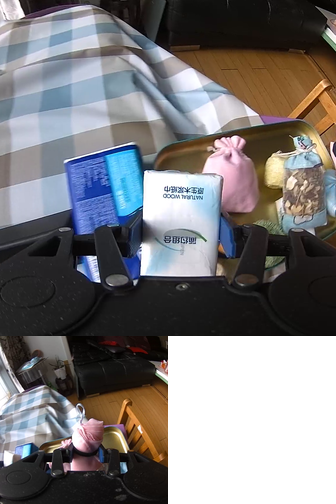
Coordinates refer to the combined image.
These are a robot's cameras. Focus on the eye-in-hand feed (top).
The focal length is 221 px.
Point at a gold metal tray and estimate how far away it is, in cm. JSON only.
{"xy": [180, 148], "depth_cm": 31.1}
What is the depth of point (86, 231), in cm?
21.0
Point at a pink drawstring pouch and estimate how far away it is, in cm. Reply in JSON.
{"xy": [232, 175], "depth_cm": 26.6}
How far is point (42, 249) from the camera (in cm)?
7.5
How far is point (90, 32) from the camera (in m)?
0.43
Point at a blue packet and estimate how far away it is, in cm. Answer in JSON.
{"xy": [106, 187], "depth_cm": 23.3}
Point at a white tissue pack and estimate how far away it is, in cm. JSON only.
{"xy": [180, 222], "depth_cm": 12.9}
